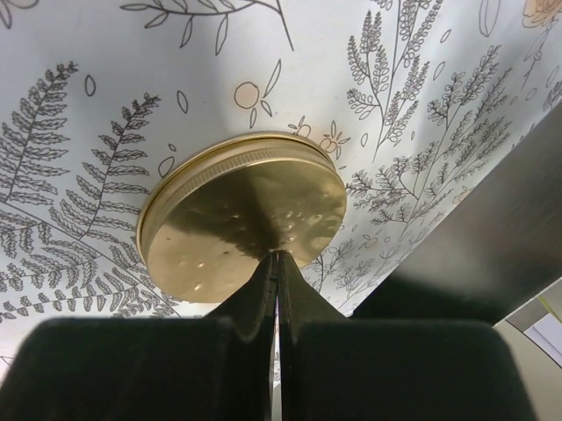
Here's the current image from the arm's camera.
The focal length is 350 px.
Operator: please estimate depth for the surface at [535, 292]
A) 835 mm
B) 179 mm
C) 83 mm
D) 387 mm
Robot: C) 83 mm
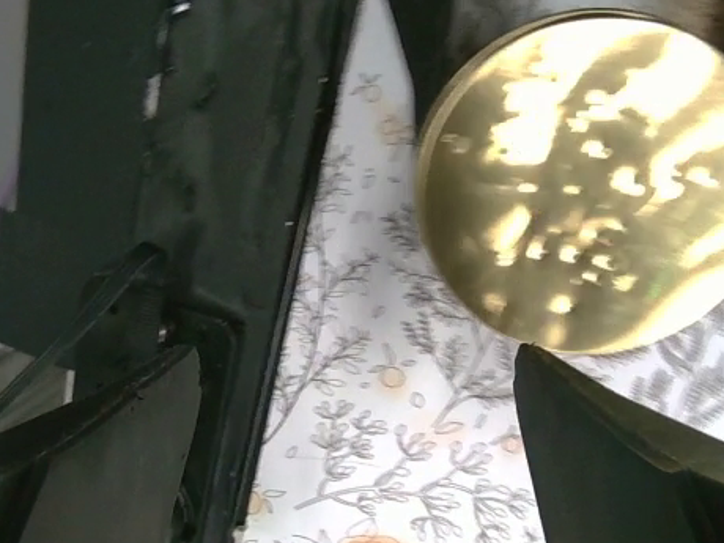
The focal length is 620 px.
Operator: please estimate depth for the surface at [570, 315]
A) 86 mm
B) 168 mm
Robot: B) 168 mm
